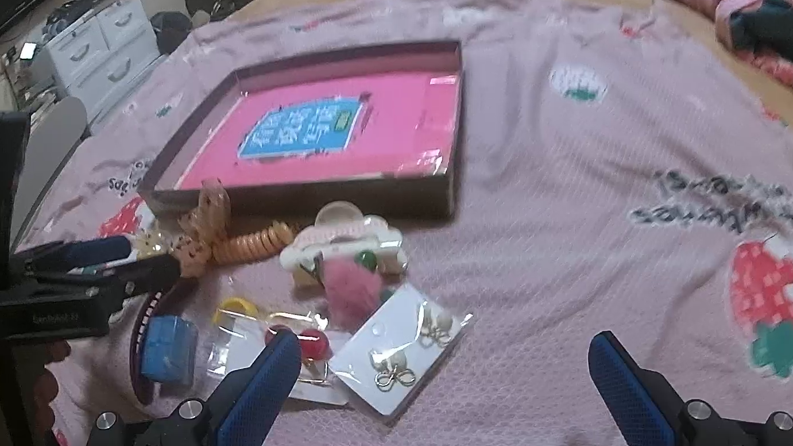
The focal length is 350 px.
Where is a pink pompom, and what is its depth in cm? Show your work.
Position in the image: (351, 288)
Edges: (352, 260), (352, 329)
Size in the image = 329 − 260 = 69 px
Physical size ≈ 3.7 cm
Depth = focal length × physical size / size in the image = 350 × 3.7 / 69 = 18.8 cm
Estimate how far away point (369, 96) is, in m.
0.345
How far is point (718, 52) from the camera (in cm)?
45.6
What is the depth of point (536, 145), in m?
0.268
